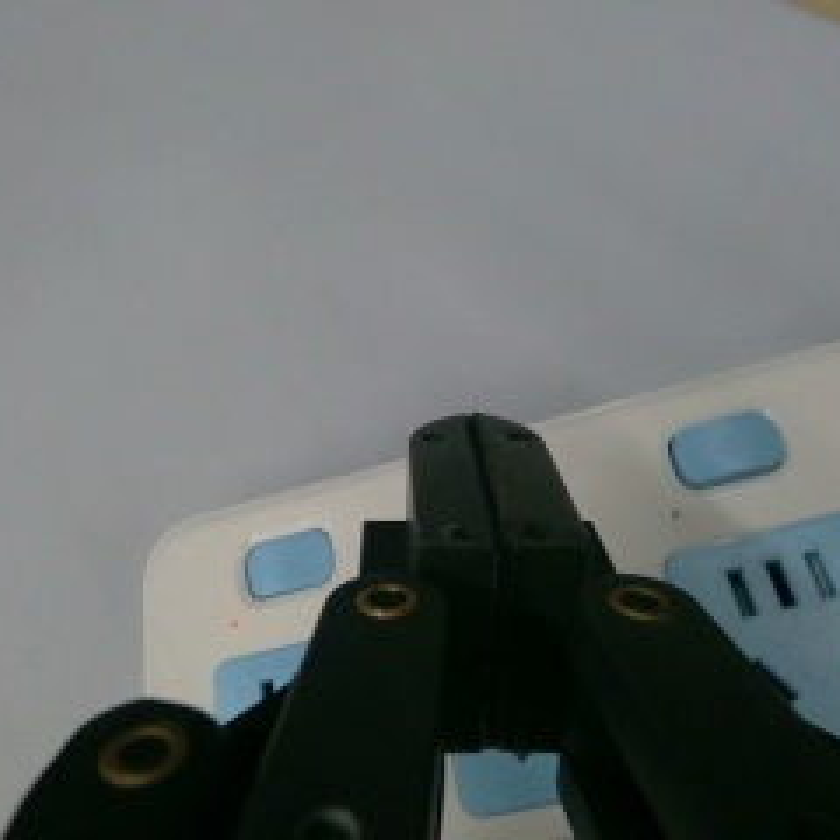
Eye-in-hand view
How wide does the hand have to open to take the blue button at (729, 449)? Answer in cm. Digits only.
1.1
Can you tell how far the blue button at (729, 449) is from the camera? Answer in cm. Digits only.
13.5
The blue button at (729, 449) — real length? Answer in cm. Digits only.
1.9
